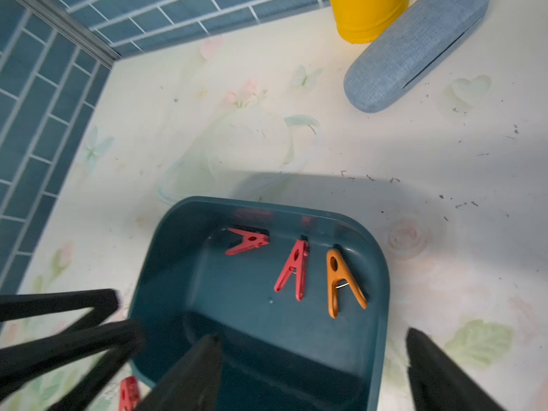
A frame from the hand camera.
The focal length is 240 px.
Looking at the frame, which way is the light blue oblong case at <445, 15> from the orange clothespin at <337, 267>, up or down?

Up

is the red clothespin at <295, 263> left or right of the light blue oblong case at <445, 15> in this picture?

Left

Should the gripper translate right or left in the image frame to increase separation from the orange clothespin at <337, 267>?

Left

Given the light blue oblong case at <445, 15>, is the red clothespin at <295, 263> down or up from it in the picture?

Down

